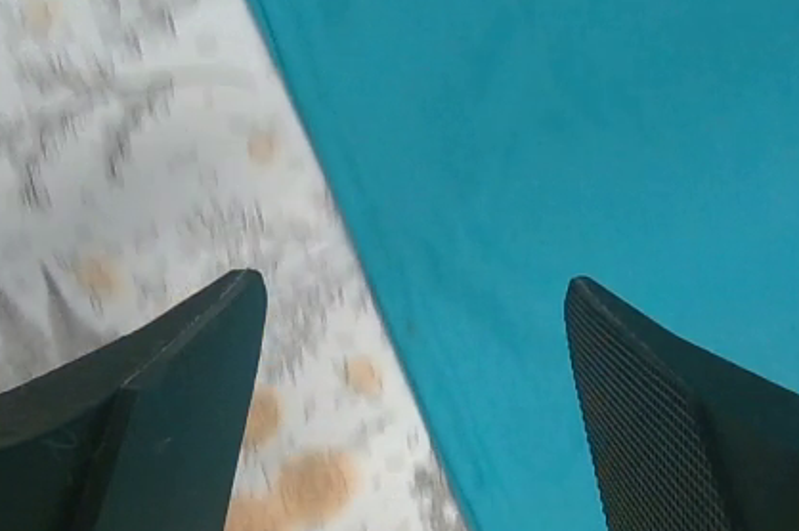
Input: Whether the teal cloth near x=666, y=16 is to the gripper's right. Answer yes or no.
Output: Yes
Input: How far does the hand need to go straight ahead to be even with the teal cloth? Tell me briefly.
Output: 16.4 cm.
